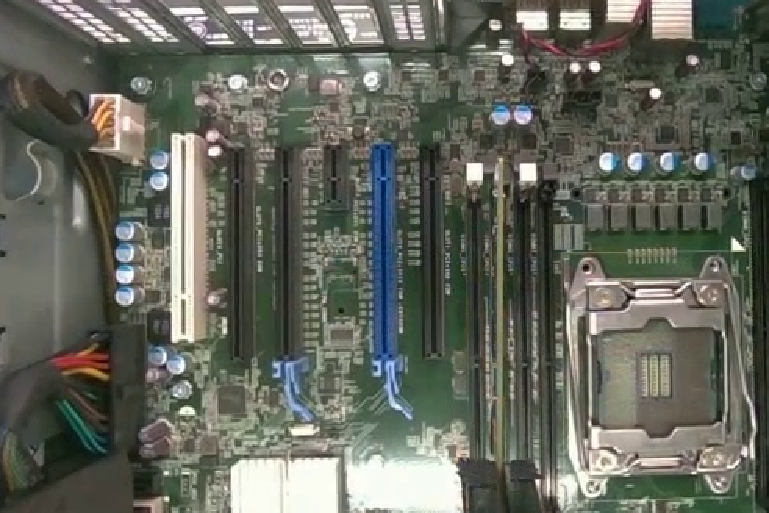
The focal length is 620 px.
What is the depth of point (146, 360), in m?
0.259
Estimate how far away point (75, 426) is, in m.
0.228
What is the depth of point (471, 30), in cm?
27.0
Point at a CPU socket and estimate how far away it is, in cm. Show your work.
Pixel: (660, 404)
Endpoints: (657, 278), (662, 472)
Span in the image = √((662 − 657)² + (472 − 278)²) = 194 px
True span ≈ 8.3 cm
Depth = focal length × true span ÷ span in the image = 620 × 8.3 ÷ 194 = 26.5 cm
